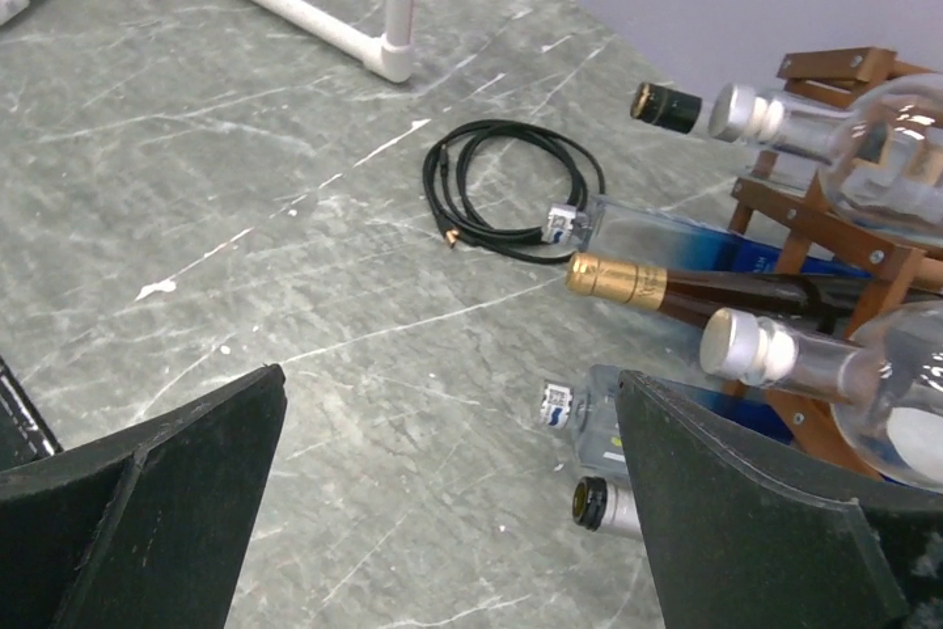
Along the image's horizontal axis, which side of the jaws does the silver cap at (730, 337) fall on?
right
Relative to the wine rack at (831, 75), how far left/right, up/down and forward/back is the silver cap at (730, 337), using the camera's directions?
13.9 cm left / 18.0 cm down / 14.2 cm back
